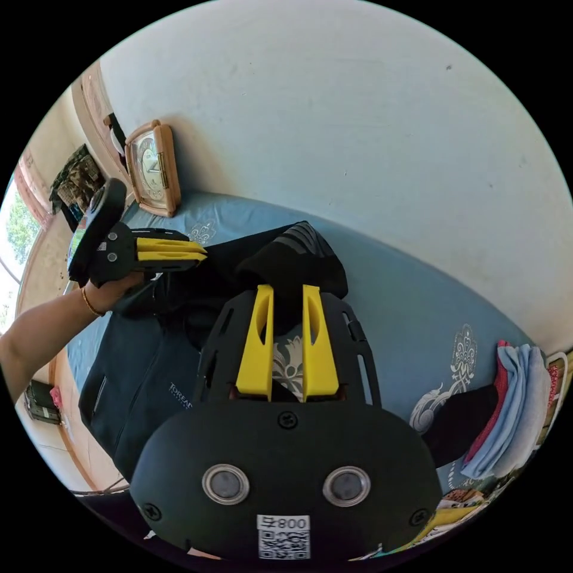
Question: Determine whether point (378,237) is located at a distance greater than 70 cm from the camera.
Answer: No.

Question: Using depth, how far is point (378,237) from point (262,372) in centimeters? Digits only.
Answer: 36.5

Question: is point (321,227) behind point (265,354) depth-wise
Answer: Yes.

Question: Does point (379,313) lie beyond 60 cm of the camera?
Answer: No.

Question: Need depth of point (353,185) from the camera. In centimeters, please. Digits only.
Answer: 26.2

